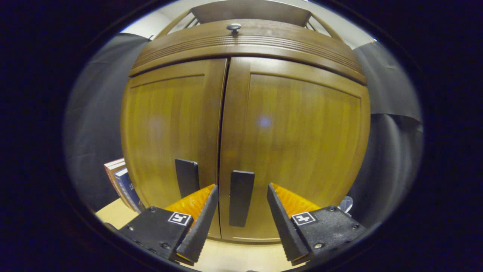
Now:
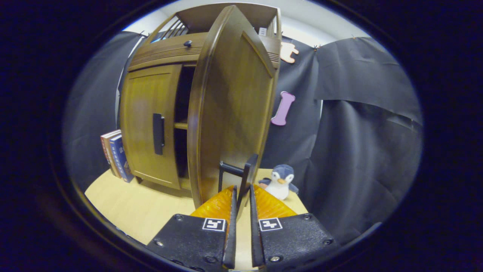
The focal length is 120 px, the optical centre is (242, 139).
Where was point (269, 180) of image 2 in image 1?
hidden
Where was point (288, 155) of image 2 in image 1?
hidden
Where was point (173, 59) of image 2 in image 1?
[209, 51]
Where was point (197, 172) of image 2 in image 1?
moved
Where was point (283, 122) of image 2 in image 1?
hidden
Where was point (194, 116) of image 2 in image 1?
moved
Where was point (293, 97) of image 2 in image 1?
hidden
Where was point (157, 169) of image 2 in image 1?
hidden
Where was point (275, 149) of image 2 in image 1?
hidden
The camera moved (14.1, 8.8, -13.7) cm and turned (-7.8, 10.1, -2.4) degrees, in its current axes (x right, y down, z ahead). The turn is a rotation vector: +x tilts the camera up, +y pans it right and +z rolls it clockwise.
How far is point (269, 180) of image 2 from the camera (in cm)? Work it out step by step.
In image 1: hidden, so can't triangulate
Depth ~ 53.8 cm
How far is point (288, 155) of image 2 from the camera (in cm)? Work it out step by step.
In image 1: hidden, so can't triangulate
Depth ~ 100.9 cm
